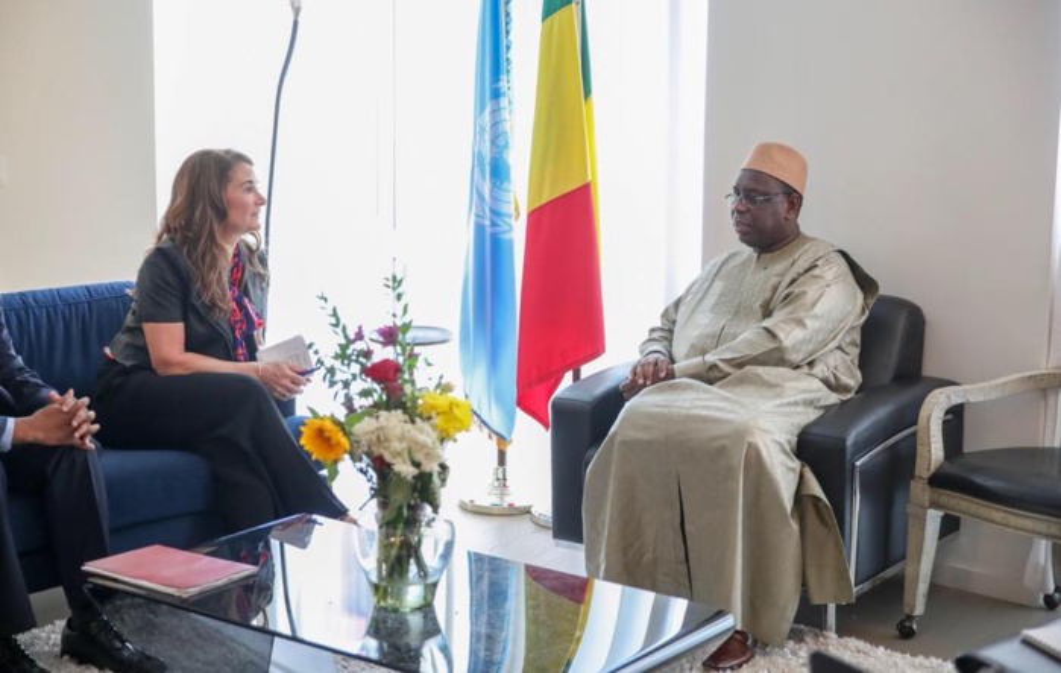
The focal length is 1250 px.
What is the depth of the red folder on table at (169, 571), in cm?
250.6
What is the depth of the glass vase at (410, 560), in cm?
232.4
